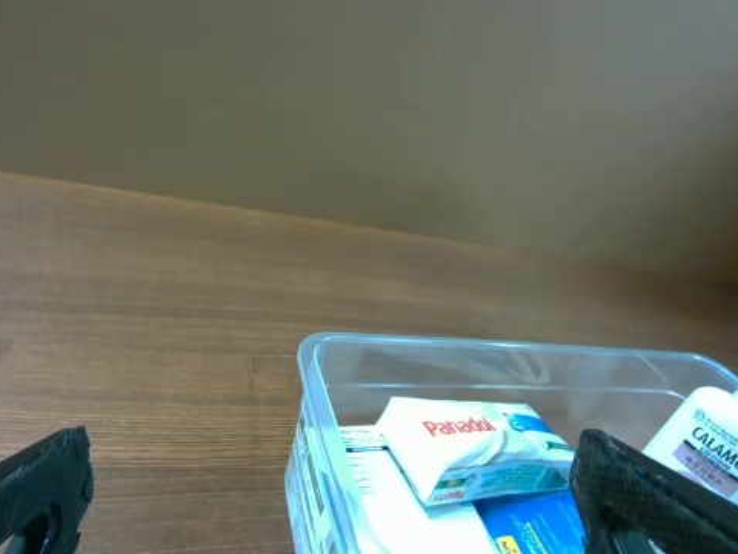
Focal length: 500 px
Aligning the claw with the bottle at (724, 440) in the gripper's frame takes 23.0 centimetres right and 14.1 centimetres down.
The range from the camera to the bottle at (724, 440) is 28.9 centimetres.
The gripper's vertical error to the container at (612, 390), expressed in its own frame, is 15.3 centimetres down.
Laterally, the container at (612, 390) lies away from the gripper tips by 19.7 centimetres right.
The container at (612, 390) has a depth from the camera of 35.0 centimetres.
